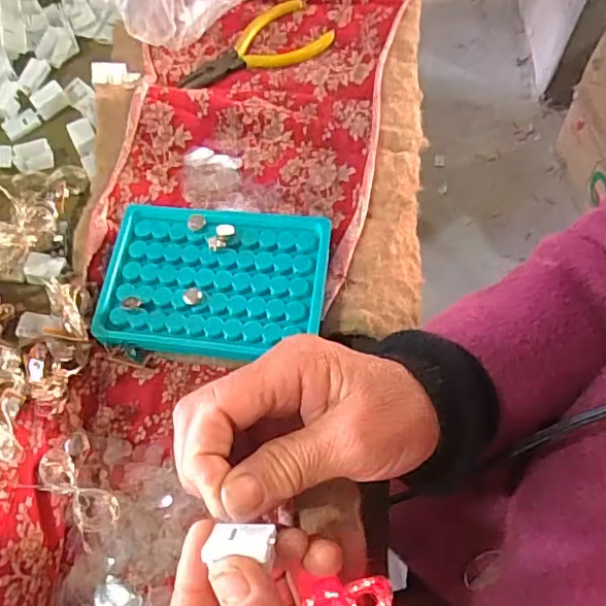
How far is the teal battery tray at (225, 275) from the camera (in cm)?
35.9
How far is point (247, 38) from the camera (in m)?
0.443
